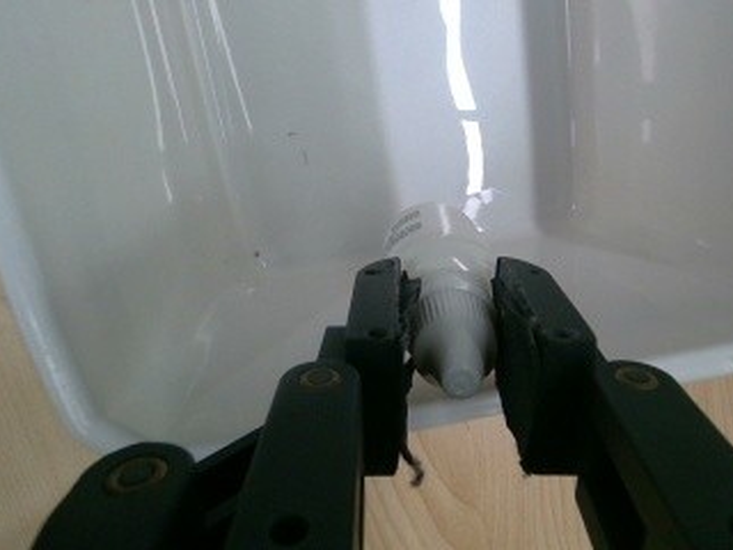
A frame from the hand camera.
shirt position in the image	No shirt in view
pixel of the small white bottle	452,312
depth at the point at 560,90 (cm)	20.9
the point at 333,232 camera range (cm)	22.2
